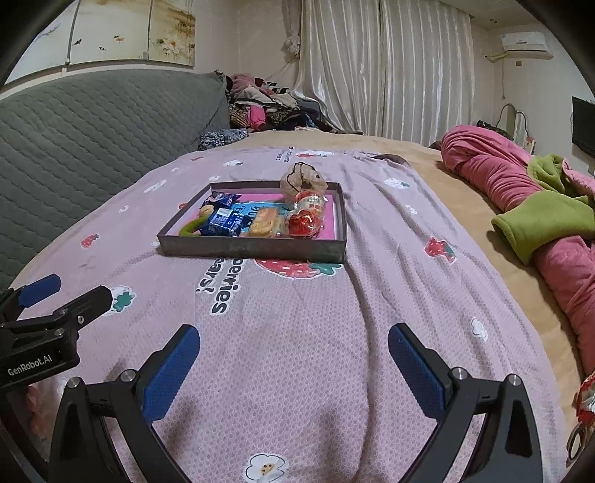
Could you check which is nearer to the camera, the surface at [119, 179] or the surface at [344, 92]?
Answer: surface at [119, 179]
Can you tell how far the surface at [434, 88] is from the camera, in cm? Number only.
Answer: 173
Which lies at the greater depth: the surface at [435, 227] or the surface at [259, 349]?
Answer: surface at [435, 227]
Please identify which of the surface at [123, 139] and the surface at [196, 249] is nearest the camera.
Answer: surface at [196, 249]
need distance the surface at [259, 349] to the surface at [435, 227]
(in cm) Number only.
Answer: 38
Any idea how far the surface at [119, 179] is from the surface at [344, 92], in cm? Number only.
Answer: 238
